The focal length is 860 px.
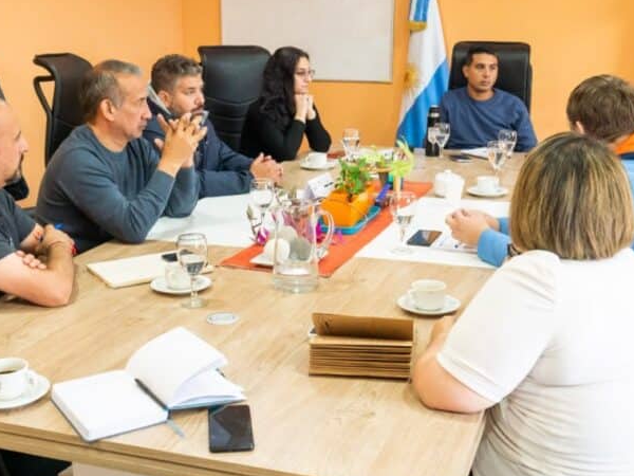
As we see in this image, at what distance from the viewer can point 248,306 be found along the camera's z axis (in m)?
2.02

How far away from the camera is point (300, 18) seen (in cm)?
578

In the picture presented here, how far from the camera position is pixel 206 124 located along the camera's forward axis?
3.66m

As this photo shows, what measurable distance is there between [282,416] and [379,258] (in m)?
0.99

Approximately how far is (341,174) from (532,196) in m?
1.31

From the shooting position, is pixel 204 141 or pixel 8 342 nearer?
pixel 8 342

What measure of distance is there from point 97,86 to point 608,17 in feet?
12.0

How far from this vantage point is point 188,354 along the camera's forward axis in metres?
1.54

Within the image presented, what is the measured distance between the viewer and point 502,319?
4.64ft

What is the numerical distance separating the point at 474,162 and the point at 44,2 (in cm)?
257

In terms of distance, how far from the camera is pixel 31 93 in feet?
15.5

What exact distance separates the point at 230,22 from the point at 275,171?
2918 mm

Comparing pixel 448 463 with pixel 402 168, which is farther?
pixel 402 168

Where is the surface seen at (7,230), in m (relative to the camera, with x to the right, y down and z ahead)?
(-0.81, -0.02, 2.22)

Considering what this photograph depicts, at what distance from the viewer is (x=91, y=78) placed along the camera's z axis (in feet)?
8.82

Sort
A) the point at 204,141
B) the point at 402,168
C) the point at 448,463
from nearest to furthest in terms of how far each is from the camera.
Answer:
the point at 448,463 → the point at 402,168 → the point at 204,141

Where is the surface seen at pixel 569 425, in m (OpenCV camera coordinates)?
(0.43, 0.32, 1.46)

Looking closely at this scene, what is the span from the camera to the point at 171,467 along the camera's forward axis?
1.36m

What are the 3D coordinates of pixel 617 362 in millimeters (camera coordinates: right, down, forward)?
(500, 207, 1445)

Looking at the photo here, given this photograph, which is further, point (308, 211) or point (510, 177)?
point (510, 177)

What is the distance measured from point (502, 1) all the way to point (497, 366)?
173 inches

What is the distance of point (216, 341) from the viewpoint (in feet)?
5.93

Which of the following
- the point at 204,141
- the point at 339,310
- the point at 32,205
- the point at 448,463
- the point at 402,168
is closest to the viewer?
the point at 448,463
